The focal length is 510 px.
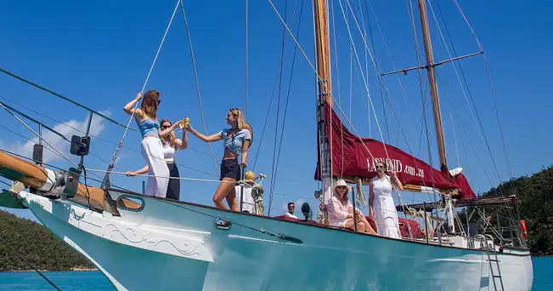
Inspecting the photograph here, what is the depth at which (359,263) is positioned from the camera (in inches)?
343

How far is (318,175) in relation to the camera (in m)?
11.4

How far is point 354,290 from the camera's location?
8.78m

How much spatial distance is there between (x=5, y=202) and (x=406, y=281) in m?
7.25

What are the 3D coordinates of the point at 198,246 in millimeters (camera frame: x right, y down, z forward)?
(-1076, 1380, 6922)

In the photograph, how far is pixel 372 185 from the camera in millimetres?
10366

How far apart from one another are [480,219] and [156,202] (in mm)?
12849

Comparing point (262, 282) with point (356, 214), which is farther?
point (356, 214)

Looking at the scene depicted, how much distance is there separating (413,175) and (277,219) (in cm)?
618

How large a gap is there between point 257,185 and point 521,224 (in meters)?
12.0

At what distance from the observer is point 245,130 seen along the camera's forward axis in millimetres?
7783

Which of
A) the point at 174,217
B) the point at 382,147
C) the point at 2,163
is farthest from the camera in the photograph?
the point at 382,147

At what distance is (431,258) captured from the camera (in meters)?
10.6

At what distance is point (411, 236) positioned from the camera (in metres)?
10.5

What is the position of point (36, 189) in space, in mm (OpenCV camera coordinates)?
(-3000, 552, 6113)

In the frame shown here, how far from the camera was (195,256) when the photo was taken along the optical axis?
6.89 m

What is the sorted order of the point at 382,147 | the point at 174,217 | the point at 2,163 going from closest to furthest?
the point at 2,163
the point at 174,217
the point at 382,147

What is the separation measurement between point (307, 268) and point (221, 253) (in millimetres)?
1531

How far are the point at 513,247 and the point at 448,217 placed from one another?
6.34ft

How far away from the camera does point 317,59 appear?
11.4m

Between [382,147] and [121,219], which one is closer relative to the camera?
[121,219]

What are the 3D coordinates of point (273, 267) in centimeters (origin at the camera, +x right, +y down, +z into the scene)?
(-5, 179, 754)
